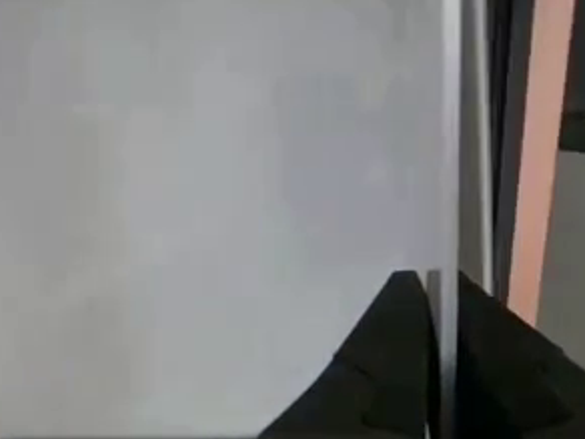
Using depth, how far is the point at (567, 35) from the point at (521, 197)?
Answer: 2.2in
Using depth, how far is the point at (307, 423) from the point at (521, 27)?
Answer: 6.8in
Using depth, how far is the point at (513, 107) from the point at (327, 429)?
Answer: 6.8in
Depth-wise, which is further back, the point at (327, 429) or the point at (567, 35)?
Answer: the point at (567, 35)
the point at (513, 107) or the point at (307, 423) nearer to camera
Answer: the point at (307, 423)
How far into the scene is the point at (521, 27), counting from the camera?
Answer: 7.7in
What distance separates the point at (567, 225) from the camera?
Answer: 44.2in
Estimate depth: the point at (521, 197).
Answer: 8.7in
